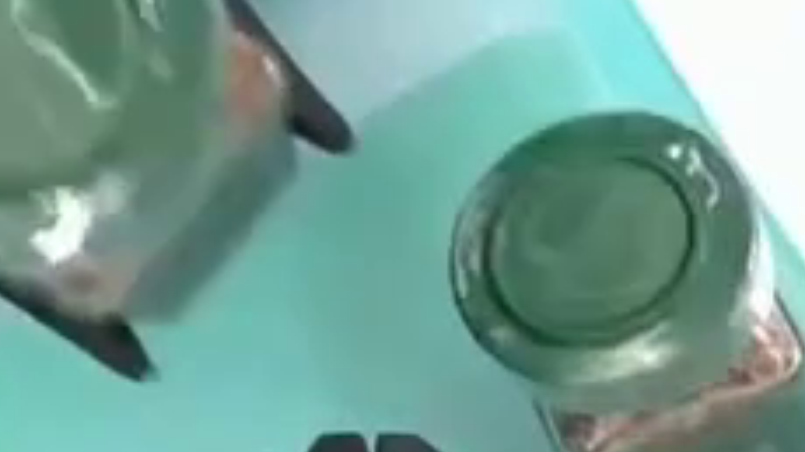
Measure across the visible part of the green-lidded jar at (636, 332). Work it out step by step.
Physical size: about 3.7 cm
Edge pixels: (519, 375), (773, 284)
Size in the image = sqrt((773 - 519)^2 + (375 - 284)^2) = 270 px
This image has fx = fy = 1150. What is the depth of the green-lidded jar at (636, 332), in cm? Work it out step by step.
Depth = focal length * physical size / size in the image = 1150 * 3.7 / 270 = 15.8 cm
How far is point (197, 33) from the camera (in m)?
0.120
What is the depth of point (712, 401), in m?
0.168
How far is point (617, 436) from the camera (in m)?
0.175
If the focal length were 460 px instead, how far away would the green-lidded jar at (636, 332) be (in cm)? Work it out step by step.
Depth = focal length * physical size / size in the image = 460 * 3.7 / 270 = 6.3 cm
